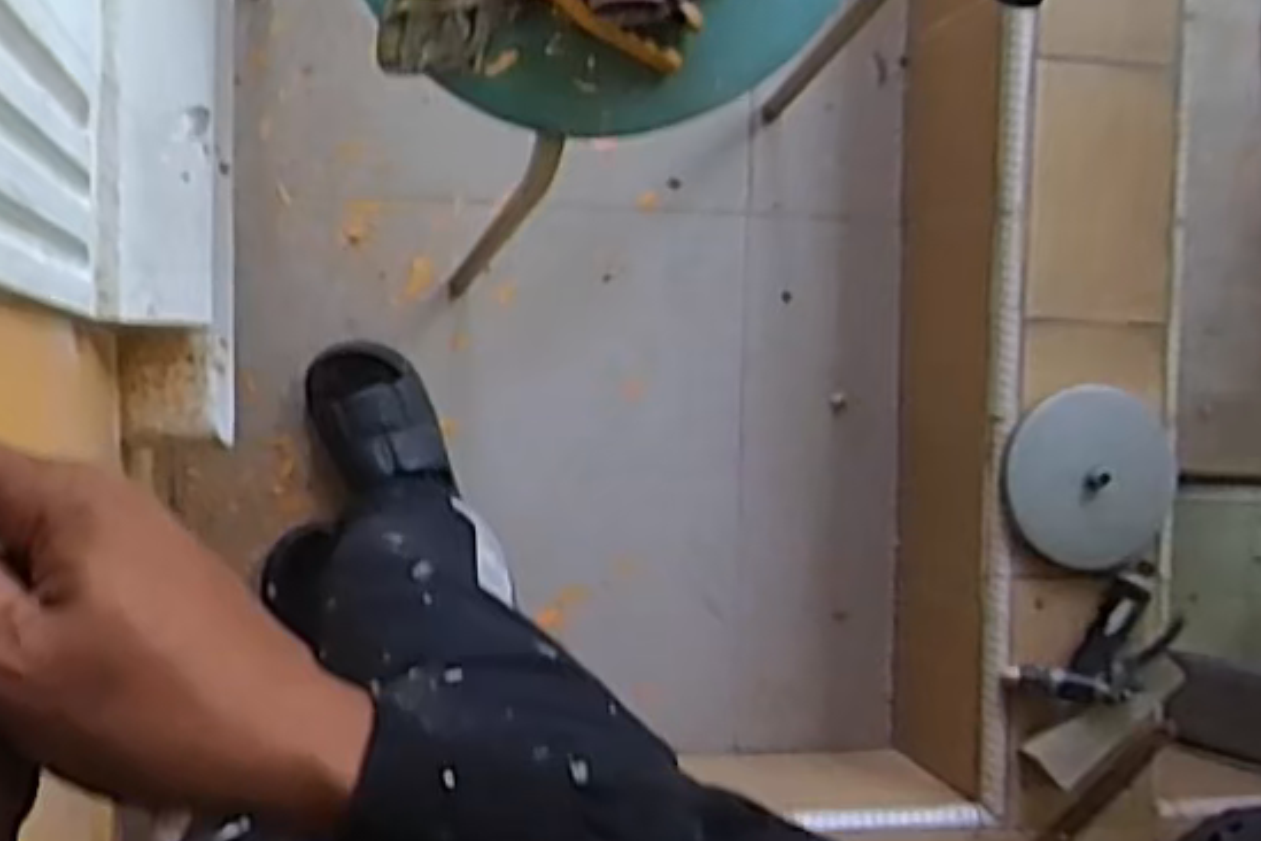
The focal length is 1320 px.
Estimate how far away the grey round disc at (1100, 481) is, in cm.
129.1
